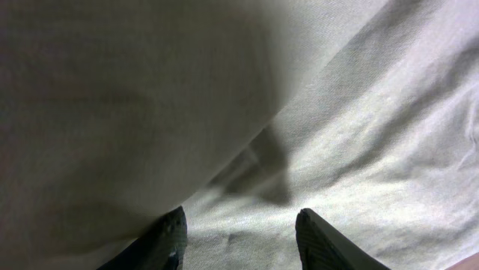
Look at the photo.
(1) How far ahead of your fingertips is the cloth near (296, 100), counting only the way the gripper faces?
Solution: 0.03m
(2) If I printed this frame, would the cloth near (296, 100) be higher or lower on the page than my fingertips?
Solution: higher
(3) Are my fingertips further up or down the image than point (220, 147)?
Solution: down
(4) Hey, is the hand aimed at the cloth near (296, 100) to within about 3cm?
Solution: no
